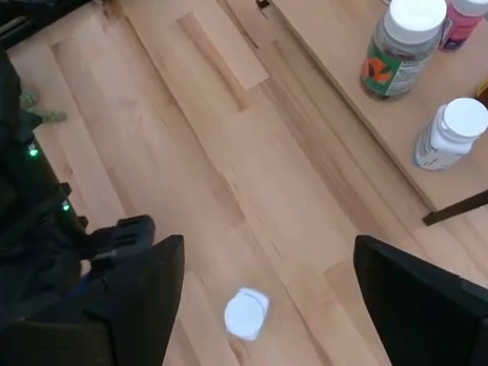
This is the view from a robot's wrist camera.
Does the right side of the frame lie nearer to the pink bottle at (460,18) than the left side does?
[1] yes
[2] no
[1] yes
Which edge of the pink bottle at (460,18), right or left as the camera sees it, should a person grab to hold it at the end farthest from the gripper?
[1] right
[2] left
[1] right
